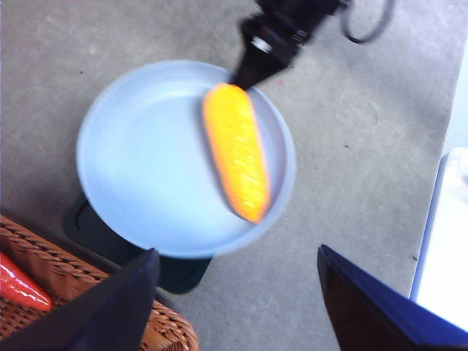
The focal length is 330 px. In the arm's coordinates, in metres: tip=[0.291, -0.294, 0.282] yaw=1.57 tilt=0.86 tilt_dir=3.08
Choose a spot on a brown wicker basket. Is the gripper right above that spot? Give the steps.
Brown wicker basket: pixel (66, 276)
Where the gripper would land: (225, 322)
Gap right in the image ~ -0.147 m
Gap up in the image ~ 0.034 m
Image right, in the arm's axes = (cos(yaw), sin(yaw)) = (cos(1.57), sin(1.57)) = (0.001, 1.000)
Image up, in the arm's axes = (-sin(yaw), cos(yaw)) = (-1.000, 0.001)
Move = gap right * image right + gap up * image up = -0.147 * (0.001, 1.000) + 0.034 * (-1.000, 0.001) = (-0.034, -0.147) m
Goal = tip + move = (0.291, -0.294) + (-0.034, -0.147) = (0.257, -0.441) m
Distance to move = sqrt((-0.034)**2 + (-0.147)**2) = 0.151 m
Lined up (within 0.02 m)? 0.151 >= 0.02, so no
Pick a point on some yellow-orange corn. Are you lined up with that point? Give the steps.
Yellow-orange corn: pixel (231, 128)
Where the gripper would land: (225, 322)
Gap right in the image ~ 0.000 m
Gap up in the image ~ 0.153 m
Image right, in the arm's axes = (cos(yaw), sin(yaw)) = (cos(1.57), sin(1.57)) = (0.001, 1.000)
Image up, in the arm's axes = (-sin(yaw), cos(yaw)) = (-1.000, 0.001)
Move = gap right * image right + gap up * image up = 0.000 * (0.001, 1.000) + 0.153 * (-1.000, 0.001) = (-0.153, 0.000) m
Goal = tip + move = (0.291, -0.294) + (-0.153, 0.000) = (0.138, -0.294) m
Distance to move = sqrt((-0.153)**2 + 0.000**2) = 0.153 m
Lined up (within 0.02 m)? 0.153 >= 0.02, so no
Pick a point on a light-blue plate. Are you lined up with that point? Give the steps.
Light-blue plate: pixel (148, 178)
Where the gripper would land: (225, 322)
Gap right in the image ~ -0.078 m
Gap up in the image ~ 0.120 m
Image right, in the arm's axes = (cos(yaw), sin(yaw)) = (cos(1.57), sin(1.57)) = (0.001, 1.000)
Image up, in the arm's axes = (-sin(yaw), cos(yaw)) = (-1.000, 0.001)
Move = gap right * image right + gap up * image up = -0.078 * (0.001, 1.000) + 0.120 * (-1.000, 0.001) = (-0.120, -0.078) m
Goal = tip + move = (0.291, -0.294) + (-0.120, -0.078) = (0.171, -0.372) m
Distance to move = sqrt((-0.120)**2 + (-0.078)**2) = 0.143 m
Lined up (within 0.02 m)? 0.143 >= 0.02, so no
